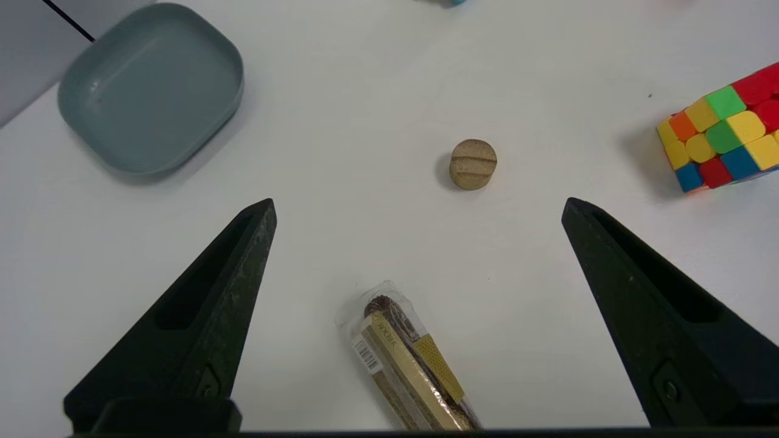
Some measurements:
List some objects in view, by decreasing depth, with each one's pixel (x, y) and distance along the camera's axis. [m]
- gray plastic tray: [147, 95]; 0.328 m
- wooden cylinder: [473, 163]; 0.274 m
- small blue object: [689, 177]; 0.268 m
- clear plastic wrapped package: [382, 326]; 0.238 m
- small blue object: [738, 162]; 0.234 m
- colorful Rubik's cube: [730, 134]; 0.231 m

